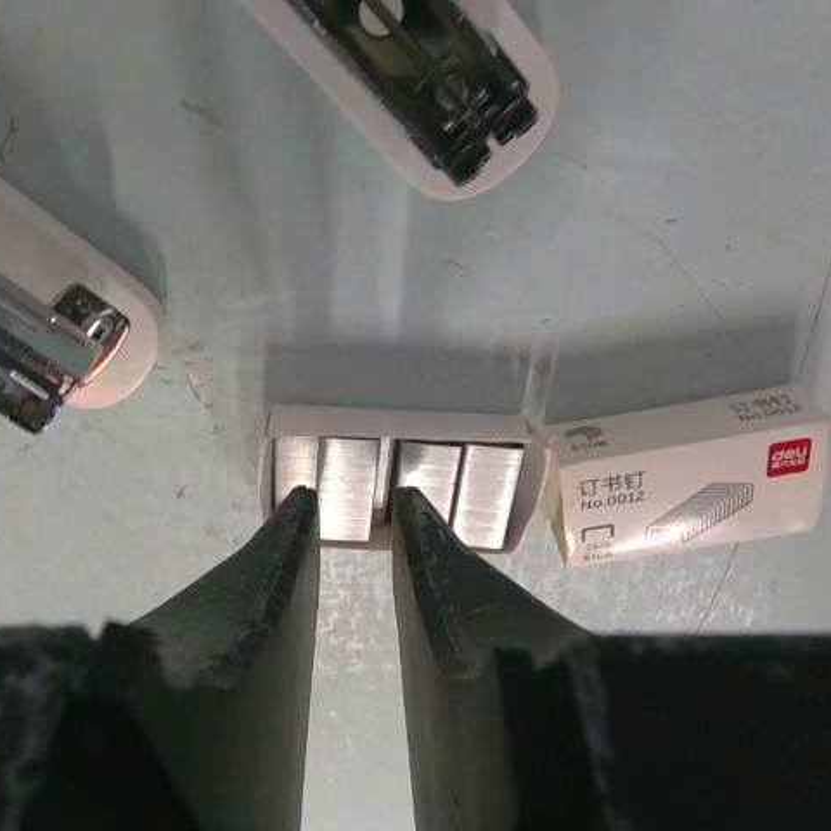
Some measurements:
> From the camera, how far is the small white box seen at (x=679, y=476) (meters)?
0.151 meters
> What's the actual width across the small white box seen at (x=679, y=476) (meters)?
0.031 meters
